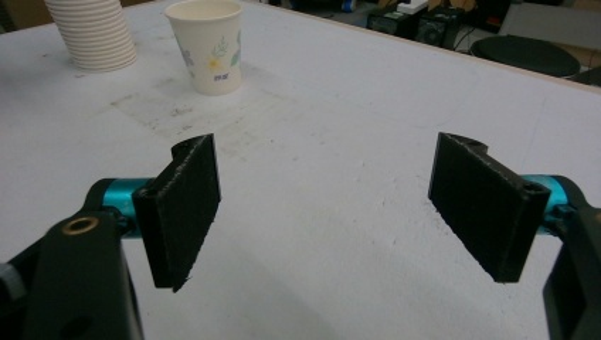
From where the camera stands, is the single cup at column 209, row 46 or the spot at column 488, row 87 closer? Answer: The single cup at column 209, row 46.
What is the distance between the camera and the spot at column 508, row 207? Answer: ~7.5 centimetres.
Next: the spot at column 569, row 84 or the spot at column 529, row 272, which is closer to the camera? Answer: The spot at column 529, row 272.
